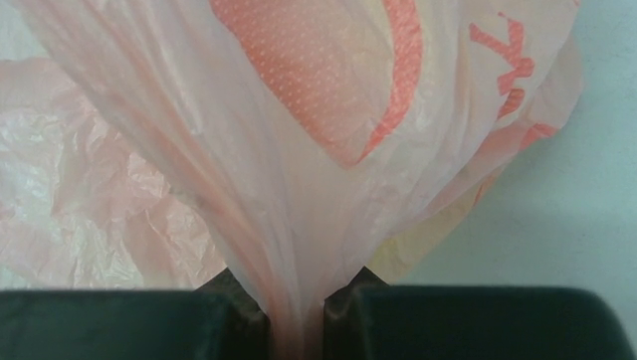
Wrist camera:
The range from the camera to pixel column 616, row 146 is 0.18 meters.
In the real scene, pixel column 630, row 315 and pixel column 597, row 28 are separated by 0.12 meters, point to point.
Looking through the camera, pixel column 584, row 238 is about 0.19 meters away.
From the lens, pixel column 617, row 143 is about 0.18 meters away.
